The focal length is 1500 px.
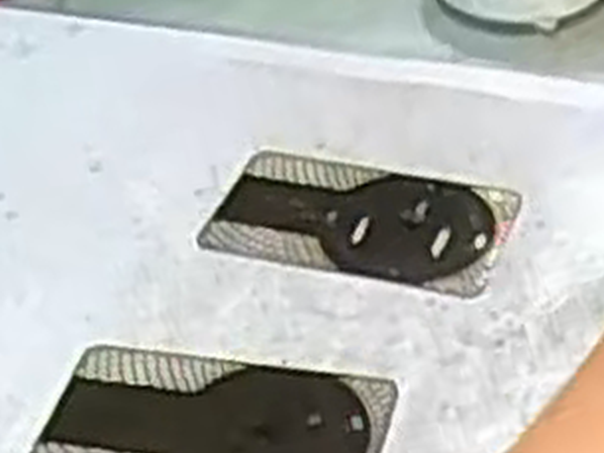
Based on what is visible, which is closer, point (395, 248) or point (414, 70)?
point (395, 248)

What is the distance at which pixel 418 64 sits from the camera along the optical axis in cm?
50.7

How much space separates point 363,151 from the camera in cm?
47.1

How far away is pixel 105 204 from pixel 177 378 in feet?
0.275

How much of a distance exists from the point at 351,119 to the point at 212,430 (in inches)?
5.38

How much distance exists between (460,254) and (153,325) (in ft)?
0.292

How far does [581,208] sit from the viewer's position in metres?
0.437

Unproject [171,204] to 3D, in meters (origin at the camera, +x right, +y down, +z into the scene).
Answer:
(-0.040, -0.007, 0.458)

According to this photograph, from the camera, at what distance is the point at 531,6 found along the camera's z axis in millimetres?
522

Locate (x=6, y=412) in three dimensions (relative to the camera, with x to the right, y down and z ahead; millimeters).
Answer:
(-76, 48, 393)

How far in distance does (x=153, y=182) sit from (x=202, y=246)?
0.037 metres

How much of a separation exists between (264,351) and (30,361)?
0.064 metres

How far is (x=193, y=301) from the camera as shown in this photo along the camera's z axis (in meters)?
0.423

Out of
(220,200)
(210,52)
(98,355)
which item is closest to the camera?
(98,355)

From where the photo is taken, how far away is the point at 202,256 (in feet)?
1.438

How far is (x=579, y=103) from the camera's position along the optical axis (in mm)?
480

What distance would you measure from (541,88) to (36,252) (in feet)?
0.555

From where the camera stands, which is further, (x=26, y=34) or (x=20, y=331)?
(x=26, y=34)

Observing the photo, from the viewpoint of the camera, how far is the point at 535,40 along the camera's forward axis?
51.5 centimetres

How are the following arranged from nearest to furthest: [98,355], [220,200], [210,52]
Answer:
1. [98,355]
2. [220,200]
3. [210,52]

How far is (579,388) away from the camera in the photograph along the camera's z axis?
0.297m

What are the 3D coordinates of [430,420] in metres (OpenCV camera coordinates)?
(0.032, 0.049, 0.377)

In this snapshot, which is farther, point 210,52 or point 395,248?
point 210,52
